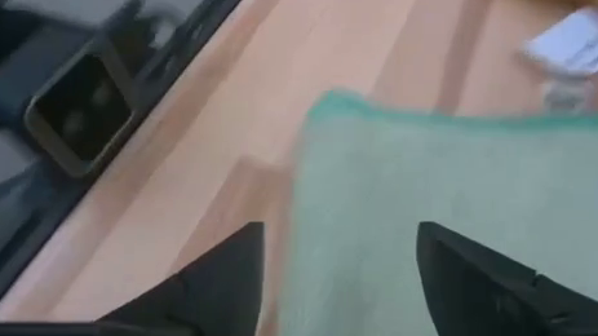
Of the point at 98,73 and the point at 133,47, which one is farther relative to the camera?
the point at 133,47

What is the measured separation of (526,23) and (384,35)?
3.38 inches

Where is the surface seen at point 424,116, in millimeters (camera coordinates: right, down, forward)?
(63, -26, 211)

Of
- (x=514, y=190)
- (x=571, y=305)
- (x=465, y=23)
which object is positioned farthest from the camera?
(x=465, y=23)

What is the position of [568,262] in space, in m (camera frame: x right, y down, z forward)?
(0.110, 0.039, 0.170)

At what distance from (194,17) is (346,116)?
0.116 m

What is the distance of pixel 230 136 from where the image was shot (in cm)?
20.6

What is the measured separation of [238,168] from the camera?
197mm

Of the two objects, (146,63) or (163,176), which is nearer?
(163,176)

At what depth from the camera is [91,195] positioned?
0.190 m

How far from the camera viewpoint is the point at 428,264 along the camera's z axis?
9.9 cm

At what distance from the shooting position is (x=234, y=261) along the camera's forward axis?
8.0 centimetres

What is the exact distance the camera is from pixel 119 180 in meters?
0.195

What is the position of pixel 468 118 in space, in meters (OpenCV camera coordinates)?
(0.085, -0.025, 0.210)

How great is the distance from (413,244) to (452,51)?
12.1cm

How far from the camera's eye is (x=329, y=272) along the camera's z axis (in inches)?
6.70

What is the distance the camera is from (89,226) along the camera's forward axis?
0.183m

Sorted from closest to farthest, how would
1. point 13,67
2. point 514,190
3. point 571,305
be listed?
point 571,305, point 13,67, point 514,190

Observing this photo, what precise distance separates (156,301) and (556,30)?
266 mm

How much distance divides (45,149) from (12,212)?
0.149 ft

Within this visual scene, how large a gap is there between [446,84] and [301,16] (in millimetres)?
95

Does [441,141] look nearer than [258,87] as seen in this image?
Yes

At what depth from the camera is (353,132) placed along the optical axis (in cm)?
20.6
